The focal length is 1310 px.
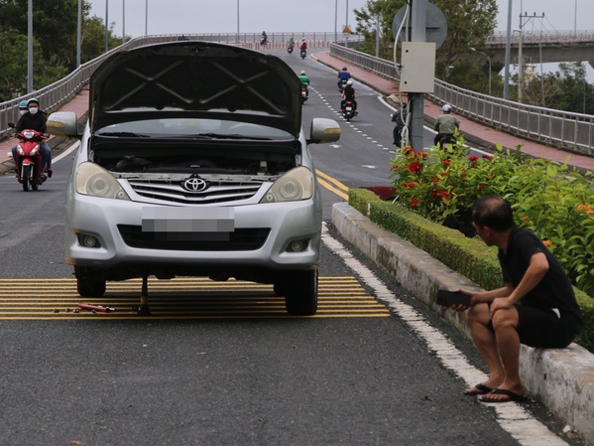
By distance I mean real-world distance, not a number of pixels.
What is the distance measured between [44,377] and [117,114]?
3.25 meters

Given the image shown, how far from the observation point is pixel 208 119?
374 inches

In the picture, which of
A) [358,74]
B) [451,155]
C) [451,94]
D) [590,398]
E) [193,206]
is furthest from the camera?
[358,74]

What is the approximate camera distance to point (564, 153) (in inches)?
1461

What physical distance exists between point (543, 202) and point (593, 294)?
1180 mm

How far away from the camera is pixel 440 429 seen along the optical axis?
5.58m

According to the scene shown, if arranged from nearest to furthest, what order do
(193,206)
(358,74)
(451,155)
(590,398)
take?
(590,398), (193,206), (451,155), (358,74)

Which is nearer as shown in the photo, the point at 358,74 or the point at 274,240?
the point at 274,240

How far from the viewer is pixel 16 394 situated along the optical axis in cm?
623

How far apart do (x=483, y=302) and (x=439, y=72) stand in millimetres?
70517

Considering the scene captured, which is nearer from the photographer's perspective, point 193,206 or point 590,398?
point 590,398

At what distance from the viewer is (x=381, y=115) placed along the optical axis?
5297cm

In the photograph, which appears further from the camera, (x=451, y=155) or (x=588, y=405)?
(x=451, y=155)

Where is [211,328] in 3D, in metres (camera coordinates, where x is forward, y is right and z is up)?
(8.36, -0.54, -0.67)

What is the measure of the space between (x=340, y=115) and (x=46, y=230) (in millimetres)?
38314

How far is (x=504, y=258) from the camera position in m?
6.31

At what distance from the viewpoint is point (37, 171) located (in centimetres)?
2223

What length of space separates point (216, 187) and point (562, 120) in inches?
1213

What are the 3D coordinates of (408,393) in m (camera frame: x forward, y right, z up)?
(6.30, 0.53, -0.82)

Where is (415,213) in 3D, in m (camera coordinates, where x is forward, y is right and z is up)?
(12.71, 1.15, 0.10)

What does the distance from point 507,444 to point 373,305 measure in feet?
13.1

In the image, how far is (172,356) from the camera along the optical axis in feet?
24.1

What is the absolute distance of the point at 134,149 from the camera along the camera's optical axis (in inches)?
350
